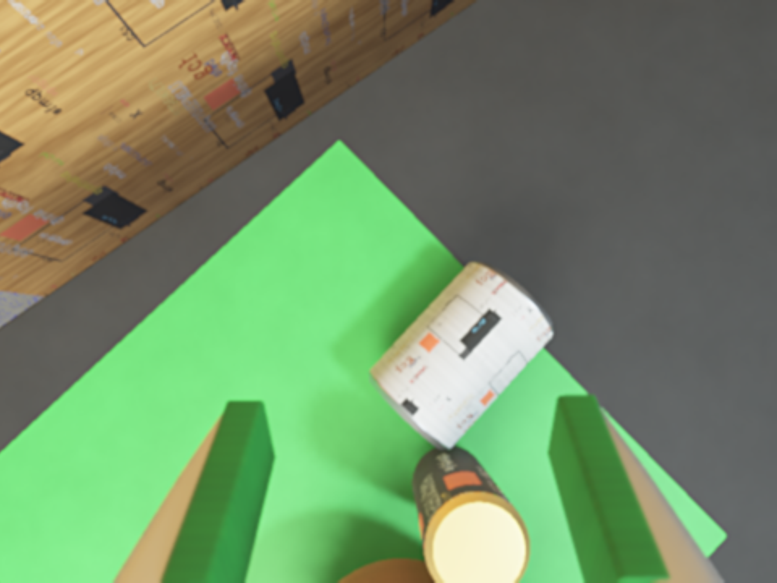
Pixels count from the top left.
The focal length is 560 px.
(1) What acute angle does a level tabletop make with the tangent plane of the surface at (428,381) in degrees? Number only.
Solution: 11
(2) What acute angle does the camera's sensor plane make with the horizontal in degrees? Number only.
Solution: 5
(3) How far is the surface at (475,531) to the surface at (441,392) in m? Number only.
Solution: 0.09
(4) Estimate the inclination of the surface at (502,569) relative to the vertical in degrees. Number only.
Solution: 90
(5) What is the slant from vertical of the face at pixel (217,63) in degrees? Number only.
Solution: 0
